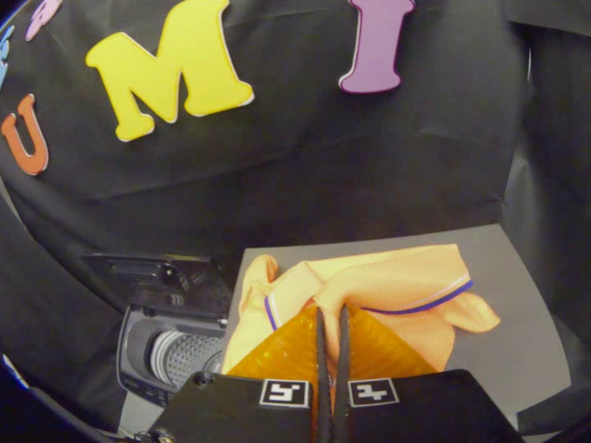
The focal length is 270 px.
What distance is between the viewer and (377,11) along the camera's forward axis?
1.082ft

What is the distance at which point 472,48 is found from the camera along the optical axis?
0.329 m

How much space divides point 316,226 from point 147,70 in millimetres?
664

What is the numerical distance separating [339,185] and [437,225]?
12.37 inches

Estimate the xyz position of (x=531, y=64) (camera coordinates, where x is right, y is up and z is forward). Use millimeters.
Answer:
(485, 378, 281)

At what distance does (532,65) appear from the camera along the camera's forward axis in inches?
11.10

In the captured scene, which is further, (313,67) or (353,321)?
(313,67)

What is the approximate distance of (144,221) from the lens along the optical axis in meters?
0.752

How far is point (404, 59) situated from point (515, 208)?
0.491m

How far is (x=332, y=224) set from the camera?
0.786 metres

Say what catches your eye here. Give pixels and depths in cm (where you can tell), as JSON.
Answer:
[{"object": "grey tabletop", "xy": [518, 347]}, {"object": "shirt", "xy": [378, 289]}, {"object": "perforated drum", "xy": [192, 355], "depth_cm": 47.5}]

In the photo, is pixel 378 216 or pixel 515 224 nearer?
pixel 515 224

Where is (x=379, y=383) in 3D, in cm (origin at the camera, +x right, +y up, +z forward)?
(2.3, -6.0, 6.5)

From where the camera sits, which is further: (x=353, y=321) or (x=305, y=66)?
(x=305, y=66)

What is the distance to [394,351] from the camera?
0.090 metres

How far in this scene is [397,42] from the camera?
1.262ft

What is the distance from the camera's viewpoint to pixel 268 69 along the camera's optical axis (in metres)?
0.438

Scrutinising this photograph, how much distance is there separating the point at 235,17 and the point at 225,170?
1.333 feet
